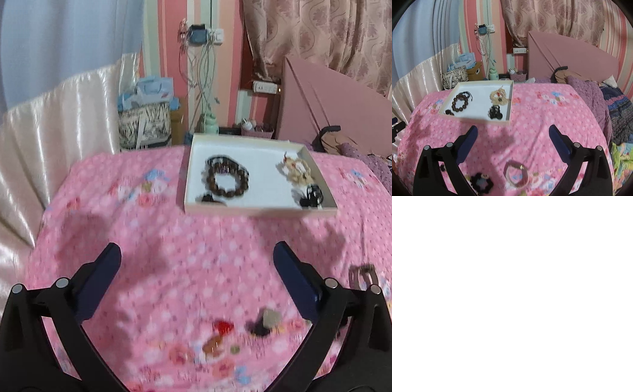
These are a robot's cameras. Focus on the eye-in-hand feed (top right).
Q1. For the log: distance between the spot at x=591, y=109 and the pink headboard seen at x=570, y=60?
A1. roughly 617 mm

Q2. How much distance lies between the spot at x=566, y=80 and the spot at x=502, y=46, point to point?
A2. roughly 781 mm

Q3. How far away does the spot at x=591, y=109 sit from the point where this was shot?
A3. roughly 578 mm

